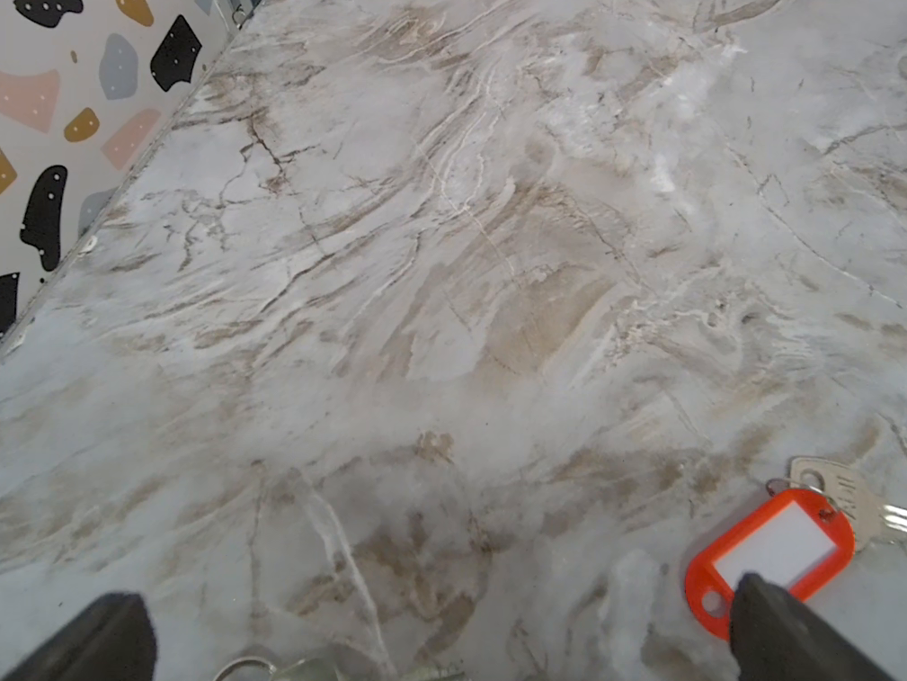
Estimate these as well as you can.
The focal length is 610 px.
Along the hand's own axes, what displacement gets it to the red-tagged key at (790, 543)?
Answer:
right by 9.4 cm, down by 4.7 cm, forward by 5.3 cm
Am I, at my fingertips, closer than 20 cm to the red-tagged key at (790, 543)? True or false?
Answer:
true
